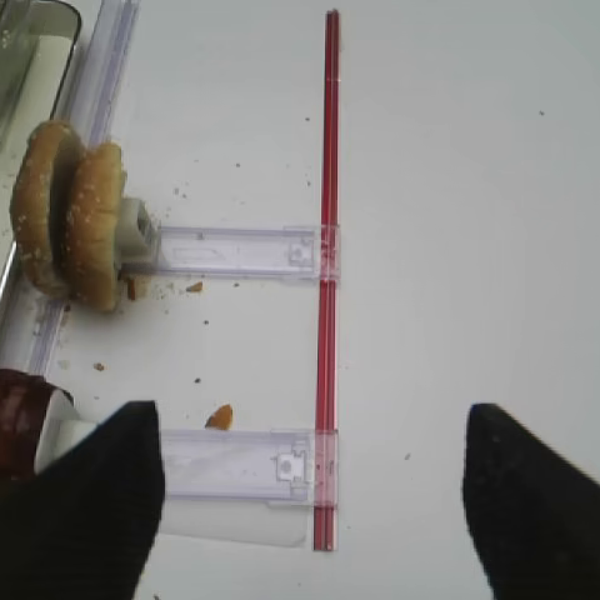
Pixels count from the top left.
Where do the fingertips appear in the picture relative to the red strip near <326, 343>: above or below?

below

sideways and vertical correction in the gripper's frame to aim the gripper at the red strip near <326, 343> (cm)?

right by 0.9 centimeters / down by 9.2 centimeters

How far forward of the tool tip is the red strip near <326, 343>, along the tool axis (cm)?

22.2 centimeters

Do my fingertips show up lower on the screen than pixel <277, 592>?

no

